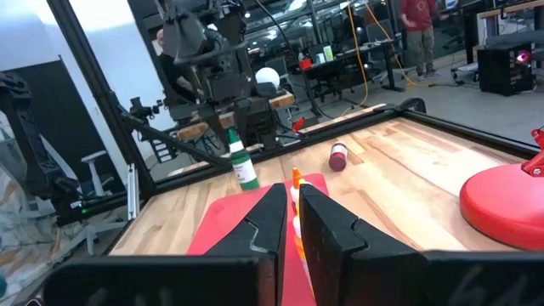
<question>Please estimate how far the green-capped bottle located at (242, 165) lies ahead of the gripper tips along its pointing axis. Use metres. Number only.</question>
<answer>0.359</answer>
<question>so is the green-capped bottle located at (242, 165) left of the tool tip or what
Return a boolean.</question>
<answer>True</answer>
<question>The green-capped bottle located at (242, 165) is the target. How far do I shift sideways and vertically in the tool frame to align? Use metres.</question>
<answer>0.060 left; 0.142 down</answer>
